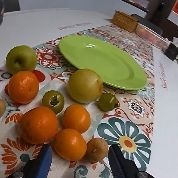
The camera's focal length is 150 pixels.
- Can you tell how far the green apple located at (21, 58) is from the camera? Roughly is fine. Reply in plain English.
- 0.18 m, roughly.
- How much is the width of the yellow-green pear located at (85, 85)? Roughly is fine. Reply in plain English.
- 0.05 m or so.
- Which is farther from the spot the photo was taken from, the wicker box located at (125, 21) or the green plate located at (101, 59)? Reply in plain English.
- The wicker box is deeper.
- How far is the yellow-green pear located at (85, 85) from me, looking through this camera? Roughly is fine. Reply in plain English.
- The yellow-green pear located at (85, 85) sits about 0.18 m away.
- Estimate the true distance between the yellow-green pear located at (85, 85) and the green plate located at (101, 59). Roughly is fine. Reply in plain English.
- It comes to 0.17 m.
